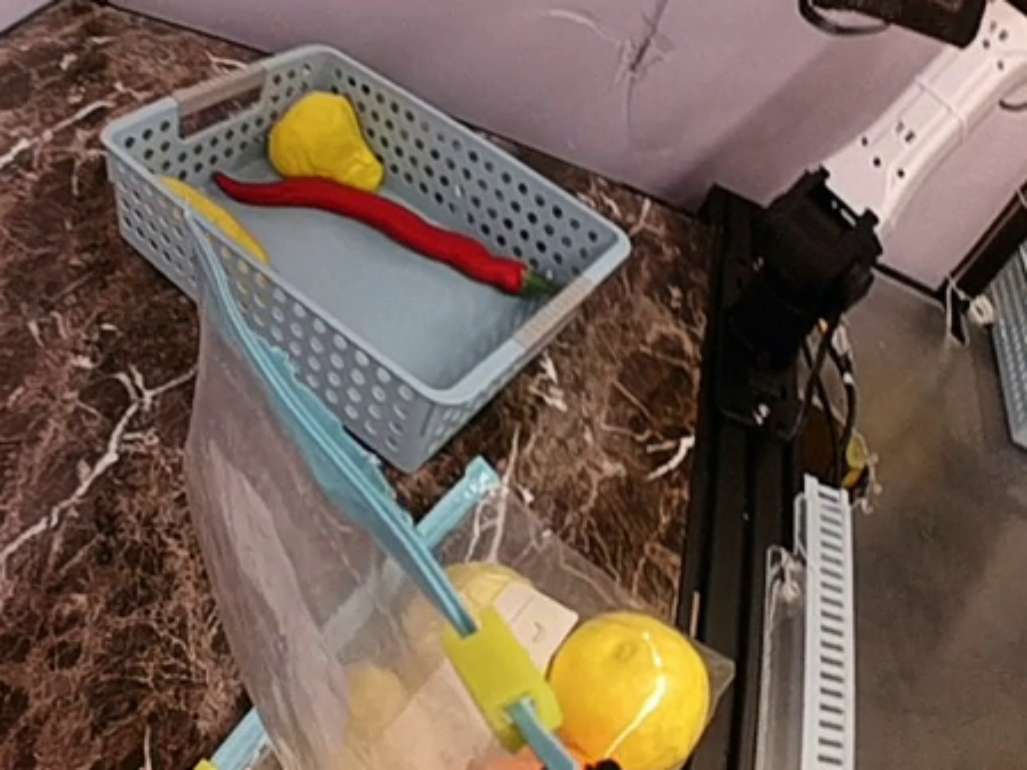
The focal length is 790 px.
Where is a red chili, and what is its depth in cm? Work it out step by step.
Position in the image: (441, 246)
Edge pixels: (265, 183), (549, 280)
Size in the image = √((549 − 265)² + (280 − 183)²) = 300 px
True size ≈ 21.7 cm
Depth = focal length × true size ÷ size in the image = 790 × 21.7 ÷ 300 = 57.1 cm
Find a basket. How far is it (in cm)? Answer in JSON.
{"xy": [457, 338], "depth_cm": 51.5}
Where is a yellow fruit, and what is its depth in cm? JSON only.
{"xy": [631, 681], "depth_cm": 31.6}
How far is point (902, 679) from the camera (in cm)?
45.6
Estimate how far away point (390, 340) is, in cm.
49.5
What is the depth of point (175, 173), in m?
0.486
